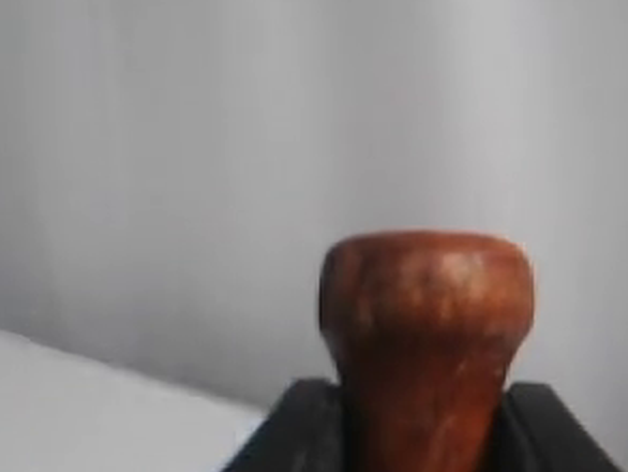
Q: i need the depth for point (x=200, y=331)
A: approx. 77.0 centimeters
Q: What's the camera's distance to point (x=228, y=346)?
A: approx. 75.6 centimeters
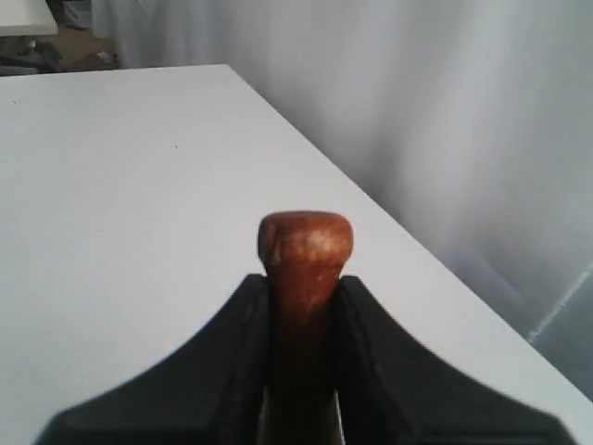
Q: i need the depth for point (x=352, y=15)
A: approx. 64.7 centimeters
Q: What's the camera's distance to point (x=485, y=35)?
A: approx. 49.7 centimeters
